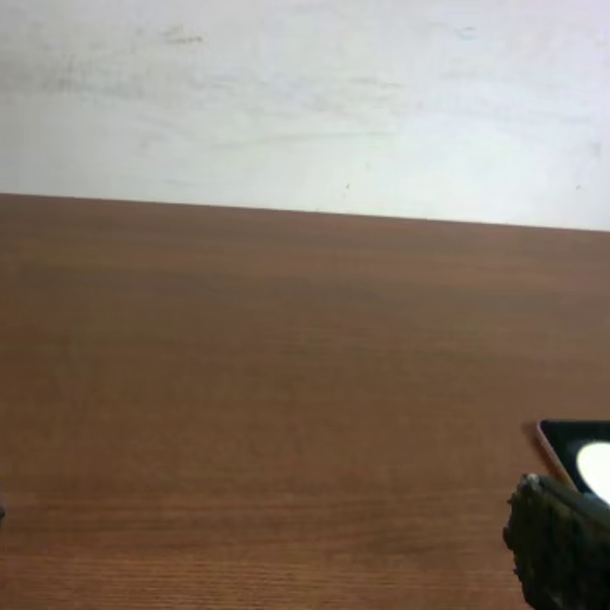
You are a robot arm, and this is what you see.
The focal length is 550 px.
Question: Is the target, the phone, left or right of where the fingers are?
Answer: Right

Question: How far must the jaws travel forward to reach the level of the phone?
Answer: 18.6 cm

